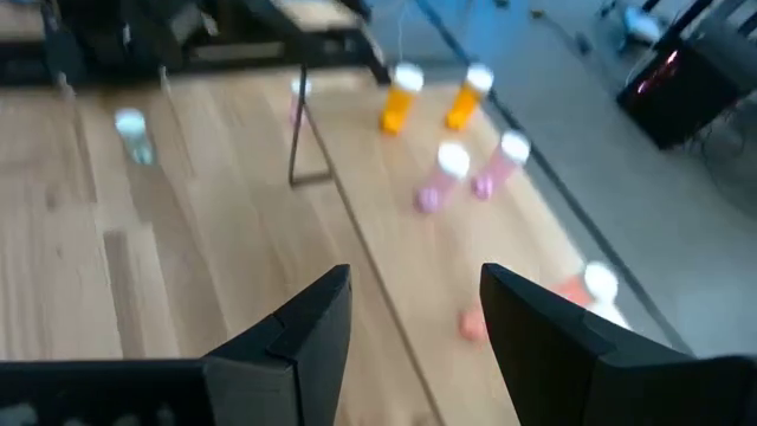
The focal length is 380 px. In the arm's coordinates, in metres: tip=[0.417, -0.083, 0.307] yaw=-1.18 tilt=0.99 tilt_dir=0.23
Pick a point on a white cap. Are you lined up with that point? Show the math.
White cap: pixel (453, 157)
Going straight down, the gripper lands at: (315, 418)
Offset right in the picture ≈ 0.067 m
Offset up in the picture ≈ 0.154 m
Picture right, in the arm's axes = (cos(yaw), sin(yaw)) = (cos(-1.18), sin(-1.18)) = (0.381, -0.925)
Picture up, in the arm's axes = (-sin(yaw), cos(yaw)) = (0.925, 0.381)
Move = offset right · picture right + offset up · picture up = 0.067 · (0.381, -0.925) + 0.154 · (0.925, 0.381) = (0.168, -0.003) m
New position = tip + move = (0.417, -0.083) + (0.168, -0.003) = (0.585, -0.086) m
Length of the move = √(0.168² + (-0.003)²) = 0.168 m
Lined up (within 0.02 m)? 0.168 ≥ 0.02, so no
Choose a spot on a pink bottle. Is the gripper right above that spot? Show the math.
Pink bottle: pixel (509, 157)
Going straight down, the gripper lands at: (315, 418)
Offset right in the picture ≈ 0.121 m
Offset up in the picture ≈ 0.173 m
Picture right, in the arm's axes = (cos(yaw), sin(yaw)) = (cos(-1.18), sin(-1.18)) = (0.381, -0.925)
Picture up, in the arm's axes = (-sin(yaw), cos(yaw)) = (0.925, 0.381)
Move = offset right · picture right + offset up · picture up = 0.121 · (0.381, -0.925) + 0.173 · (0.925, 0.381) = (0.206, -0.046) m
New position = tip + move = (0.417, -0.083) + (0.206, -0.046) = (0.623, -0.129) m
Length of the move = √(0.206² + (-0.046)²) = 0.211 m
Lined up (within 0.02 m)? 0.211 ≥ 0.02, so no
